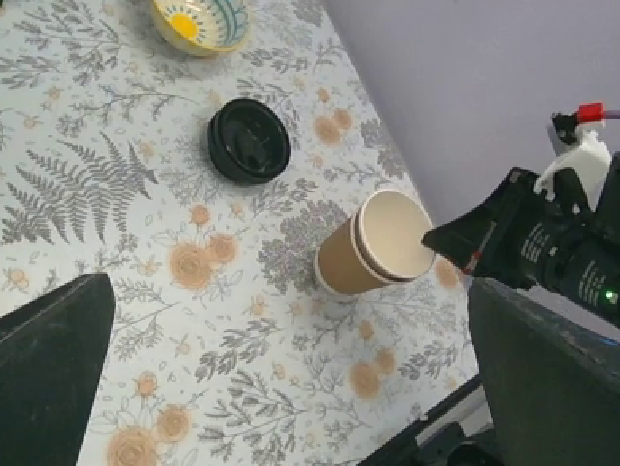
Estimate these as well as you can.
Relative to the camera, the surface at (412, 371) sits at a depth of 70.1 cm.
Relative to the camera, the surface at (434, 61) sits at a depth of 82.4 cm.
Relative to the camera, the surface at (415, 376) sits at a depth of 70.2 cm.
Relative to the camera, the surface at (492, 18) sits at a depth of 75.7 cm.
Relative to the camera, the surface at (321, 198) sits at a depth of 71.8 cm.
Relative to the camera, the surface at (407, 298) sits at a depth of 74.4 cm.
